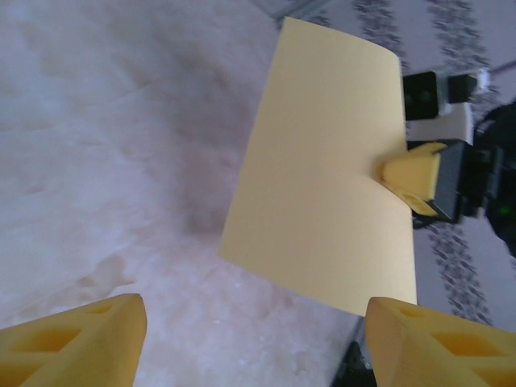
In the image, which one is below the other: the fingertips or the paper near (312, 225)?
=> The fingertips
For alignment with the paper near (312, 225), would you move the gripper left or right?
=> Right
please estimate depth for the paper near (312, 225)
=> 228 mm
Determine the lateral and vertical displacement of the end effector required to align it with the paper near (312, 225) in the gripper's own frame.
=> 41 mm to the right, 47 mm down
